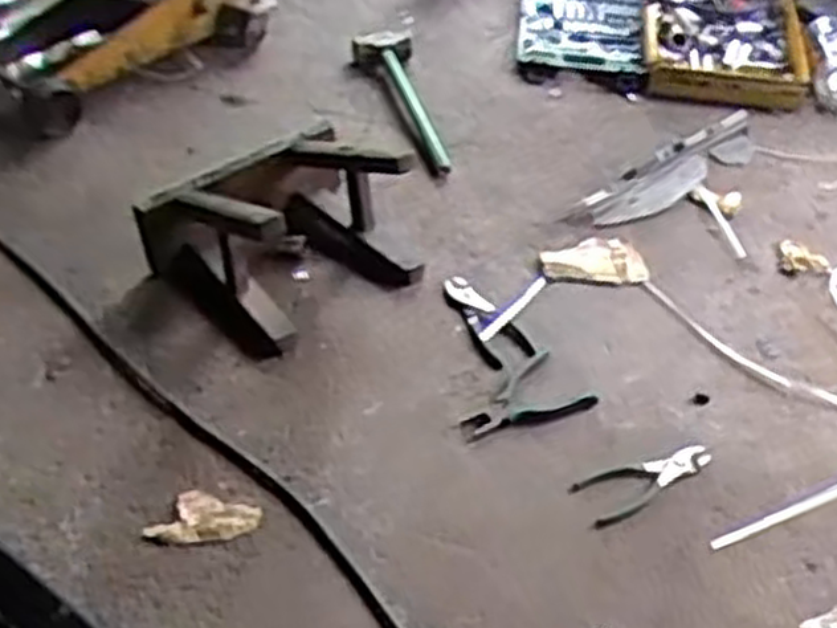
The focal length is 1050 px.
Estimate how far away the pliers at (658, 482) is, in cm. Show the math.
Edges: (569, 492), (712, 456)
Physical size parallel to the image plane ≈ 19.5 cm
Size in the image = √((712 - 569)² + (492 - 456)²) = 147 px
Distance from the camera = focal length × physical size / size in the image = 1050 × 19.5 / 147 = 139.3 cm
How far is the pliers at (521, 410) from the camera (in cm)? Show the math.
Edges: (464, 428), (591, 393)
Physical size parallel to the image plane ≈ 18.8 cm
Size in the image = √((591 - 464)² + (428 - 393)²) = 132 px
Distance from the camera = focal length × physical size / size in the image = 1050 × 18.8 / 132 = 149.5 cm
